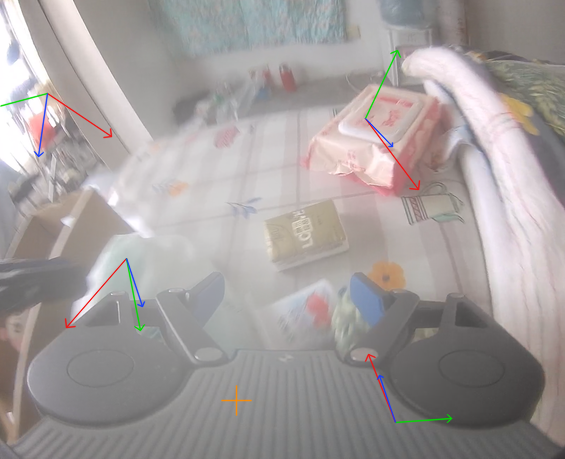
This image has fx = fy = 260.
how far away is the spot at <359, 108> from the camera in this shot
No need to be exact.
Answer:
~0.34 m
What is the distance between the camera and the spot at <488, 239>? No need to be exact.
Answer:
~0.23 m
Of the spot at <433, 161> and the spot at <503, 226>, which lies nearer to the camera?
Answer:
the spot at <503, 226>
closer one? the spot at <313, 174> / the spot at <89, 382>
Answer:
the spot at <89, 382>
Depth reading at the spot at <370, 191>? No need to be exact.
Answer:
~0.32 m
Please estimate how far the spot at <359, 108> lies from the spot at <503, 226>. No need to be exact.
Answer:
~0.24 m
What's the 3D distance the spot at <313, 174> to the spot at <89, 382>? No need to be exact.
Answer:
~0.35 m
